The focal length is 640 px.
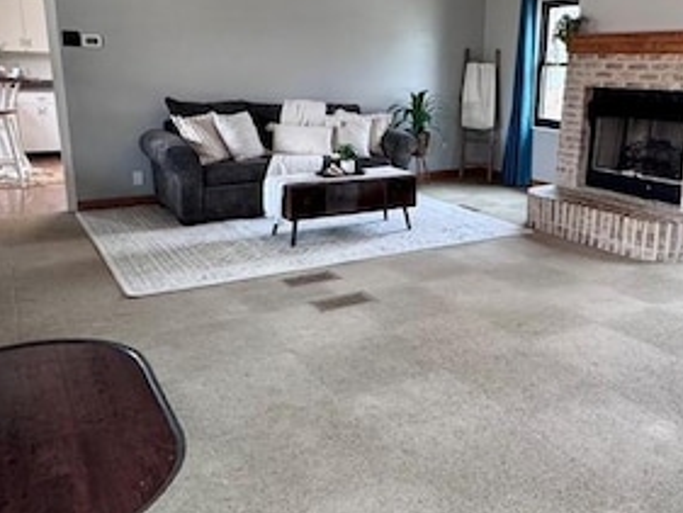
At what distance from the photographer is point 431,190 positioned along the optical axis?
689cm

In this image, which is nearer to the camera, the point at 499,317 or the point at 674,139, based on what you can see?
the point at 499,317

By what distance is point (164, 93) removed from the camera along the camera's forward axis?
237 inches

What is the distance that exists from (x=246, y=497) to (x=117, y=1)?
4.84m

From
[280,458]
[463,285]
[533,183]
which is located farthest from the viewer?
[533,183]

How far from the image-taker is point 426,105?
7266 millimetres

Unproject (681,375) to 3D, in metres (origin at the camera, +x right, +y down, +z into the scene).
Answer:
(1.54, 0.53, 2.68)

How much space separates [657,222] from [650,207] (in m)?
0.41

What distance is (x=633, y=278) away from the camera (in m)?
3.95

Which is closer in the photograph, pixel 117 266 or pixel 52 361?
pixel 52 361

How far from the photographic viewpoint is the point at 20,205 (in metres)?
6.11

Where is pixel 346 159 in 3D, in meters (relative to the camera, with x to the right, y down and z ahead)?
(0.08, -0.78, 5.06)

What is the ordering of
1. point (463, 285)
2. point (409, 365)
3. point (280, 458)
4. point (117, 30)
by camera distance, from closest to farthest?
point (280, 458) < point (409, 365) < point (463, 285) < point (117, 30)

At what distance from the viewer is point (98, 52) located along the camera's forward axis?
5700 mm

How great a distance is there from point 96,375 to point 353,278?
1.62m

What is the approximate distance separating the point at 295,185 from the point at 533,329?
2070 mm

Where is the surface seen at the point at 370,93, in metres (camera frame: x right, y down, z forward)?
(0.38, -1.80, 6.94)

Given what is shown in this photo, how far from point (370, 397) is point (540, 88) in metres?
5.20

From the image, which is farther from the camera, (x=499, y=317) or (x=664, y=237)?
(x=664, y=237)

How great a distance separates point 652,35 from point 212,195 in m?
3.67

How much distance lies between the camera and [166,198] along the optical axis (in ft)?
18.7

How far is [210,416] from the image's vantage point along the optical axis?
8.38 feet

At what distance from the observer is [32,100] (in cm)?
806
